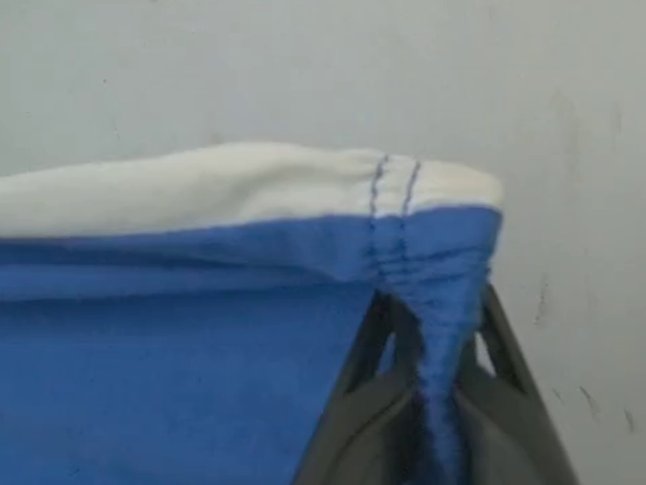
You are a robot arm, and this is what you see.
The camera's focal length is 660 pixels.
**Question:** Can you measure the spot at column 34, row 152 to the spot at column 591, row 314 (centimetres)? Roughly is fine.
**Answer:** 28 centimetres

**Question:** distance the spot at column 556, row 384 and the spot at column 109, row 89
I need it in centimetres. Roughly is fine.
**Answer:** 24 centimetres

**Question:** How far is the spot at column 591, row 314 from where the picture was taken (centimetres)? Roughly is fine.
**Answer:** 26 centimetres

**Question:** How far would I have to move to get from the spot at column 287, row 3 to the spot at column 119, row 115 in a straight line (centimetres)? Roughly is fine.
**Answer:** 11 centimetres

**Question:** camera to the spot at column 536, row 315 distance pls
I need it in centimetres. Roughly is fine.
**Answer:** 27 centimetres

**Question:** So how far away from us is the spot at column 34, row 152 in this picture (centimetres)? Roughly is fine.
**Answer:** 36 centimetres

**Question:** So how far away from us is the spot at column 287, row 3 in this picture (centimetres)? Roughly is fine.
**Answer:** 25 centimetres

